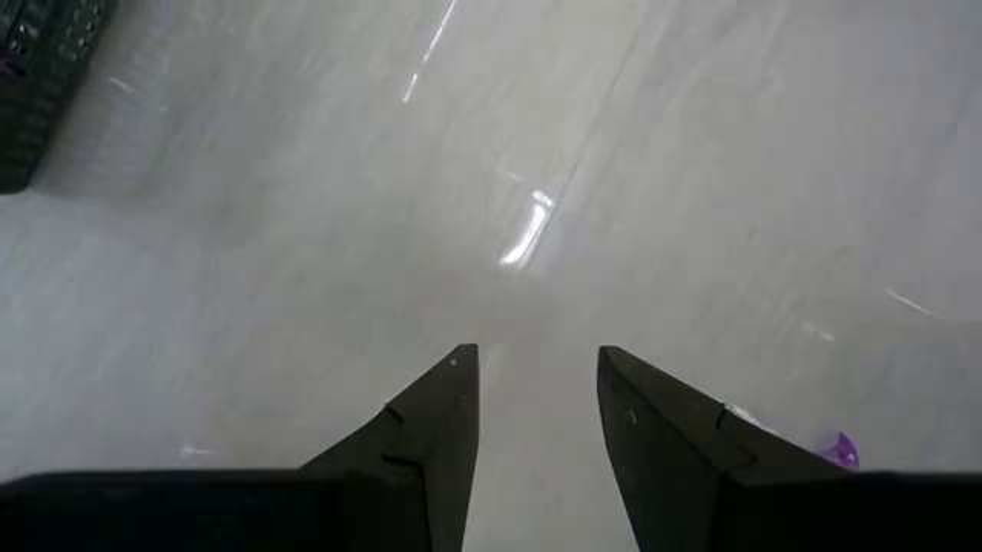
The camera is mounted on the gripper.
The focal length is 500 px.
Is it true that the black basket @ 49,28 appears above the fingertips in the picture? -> Yes
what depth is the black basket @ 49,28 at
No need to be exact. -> 0.17m
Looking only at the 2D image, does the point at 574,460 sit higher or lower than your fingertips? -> Lower
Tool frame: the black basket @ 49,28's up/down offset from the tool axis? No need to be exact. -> Up by 0.08m
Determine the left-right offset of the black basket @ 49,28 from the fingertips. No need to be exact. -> Left by 0.16m
